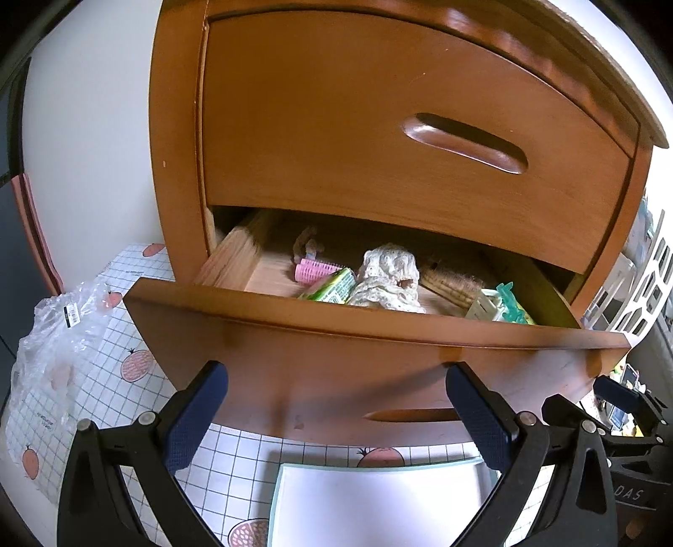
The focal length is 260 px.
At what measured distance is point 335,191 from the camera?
168 mm

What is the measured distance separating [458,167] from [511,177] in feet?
0.148

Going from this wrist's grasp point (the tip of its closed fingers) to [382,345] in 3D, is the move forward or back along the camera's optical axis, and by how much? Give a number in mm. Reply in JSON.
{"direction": "back", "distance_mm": 34}

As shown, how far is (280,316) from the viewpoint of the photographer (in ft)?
0.314

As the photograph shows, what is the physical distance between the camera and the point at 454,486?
0.828 ft

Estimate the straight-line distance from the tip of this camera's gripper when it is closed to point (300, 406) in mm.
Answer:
41

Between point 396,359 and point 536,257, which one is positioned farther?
point 536,257

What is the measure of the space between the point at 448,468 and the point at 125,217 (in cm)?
95.7

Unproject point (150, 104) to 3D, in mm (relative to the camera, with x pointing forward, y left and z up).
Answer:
(116, 136, 136)

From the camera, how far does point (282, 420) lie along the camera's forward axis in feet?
0.522

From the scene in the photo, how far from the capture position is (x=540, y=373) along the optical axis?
0.356ft

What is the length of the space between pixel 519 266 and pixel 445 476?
12.31 inches

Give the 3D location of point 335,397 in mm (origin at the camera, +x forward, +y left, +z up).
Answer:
(129, 0, -57)

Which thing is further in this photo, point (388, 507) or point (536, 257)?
point (388, 507)

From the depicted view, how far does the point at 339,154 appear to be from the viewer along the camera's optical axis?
152mm

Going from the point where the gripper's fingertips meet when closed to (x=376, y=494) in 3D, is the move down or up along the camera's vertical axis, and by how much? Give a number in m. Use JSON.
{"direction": "down", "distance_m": 0.223}

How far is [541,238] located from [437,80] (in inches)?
6.11

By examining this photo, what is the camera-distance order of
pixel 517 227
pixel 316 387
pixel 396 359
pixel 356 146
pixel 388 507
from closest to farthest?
pixel 396 359 < pixel 316 387 < pixel 356 146 < pixel 517 227 < pixel 388 507

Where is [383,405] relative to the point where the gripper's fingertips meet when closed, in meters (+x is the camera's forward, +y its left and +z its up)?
(0.001, -0.027, -0.030)

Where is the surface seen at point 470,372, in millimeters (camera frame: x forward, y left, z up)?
(91, -55, -34)

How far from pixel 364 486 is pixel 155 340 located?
11.65 inches

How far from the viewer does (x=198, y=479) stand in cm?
22.9

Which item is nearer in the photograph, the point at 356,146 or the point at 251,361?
the point at 251,361

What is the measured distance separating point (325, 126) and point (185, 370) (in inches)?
6.74

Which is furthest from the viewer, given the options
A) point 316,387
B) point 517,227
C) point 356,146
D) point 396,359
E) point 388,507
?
point 388,507

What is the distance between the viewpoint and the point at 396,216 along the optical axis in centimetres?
17.7

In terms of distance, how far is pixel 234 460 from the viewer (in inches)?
10.37
